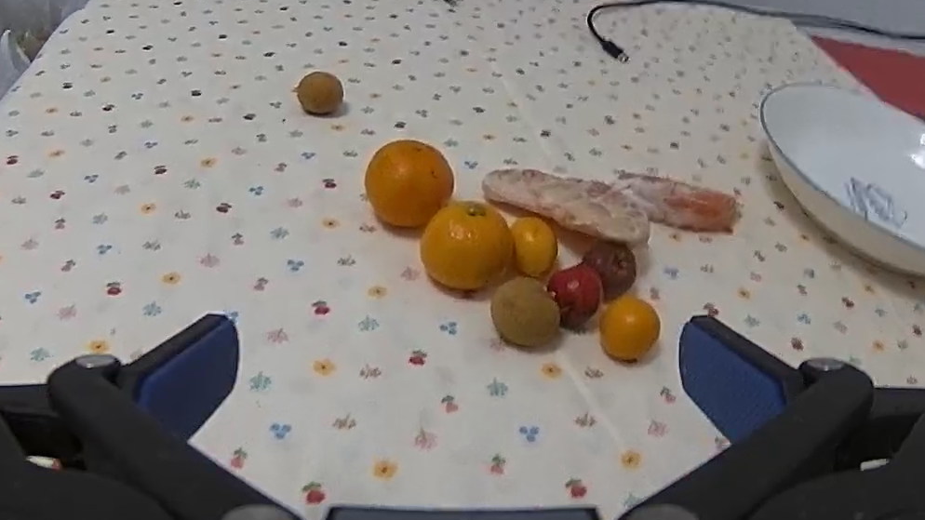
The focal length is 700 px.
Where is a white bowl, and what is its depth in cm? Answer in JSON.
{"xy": [885, 180], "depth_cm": 43.3}
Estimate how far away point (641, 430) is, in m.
0.245
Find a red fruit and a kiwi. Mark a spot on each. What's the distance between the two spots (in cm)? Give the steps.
Red fruit: at (574, 289), depth ≈ 28.1 cm
Kiwi: at (528, 318), depth ≈ 26.7 cm
Offset in the image plane ≈ 2.2 cm
Depth offset = 28.1 − 26.7 = 1.4 cm
Distance = √(offset in the image plane² + depth offset²) = √(2.2² + 1.4²) = 2.6 cm
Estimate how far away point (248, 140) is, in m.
0.370
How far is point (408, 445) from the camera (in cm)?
22.8
